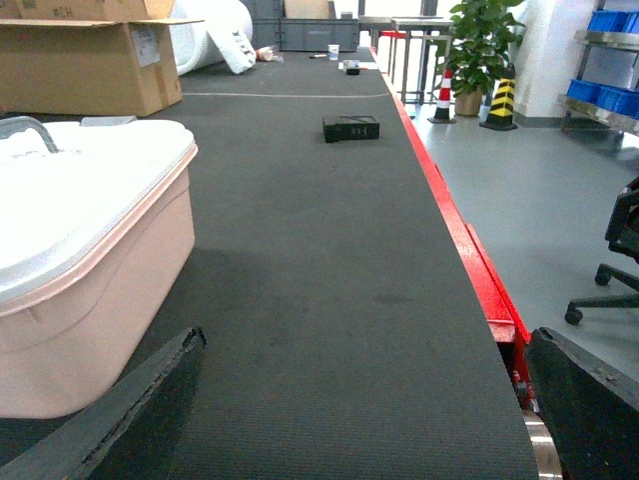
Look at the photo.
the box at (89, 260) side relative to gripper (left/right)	left
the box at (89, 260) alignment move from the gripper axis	0.167 meters left, then 0.066 meters down
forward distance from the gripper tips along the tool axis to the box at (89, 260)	0.142 meters
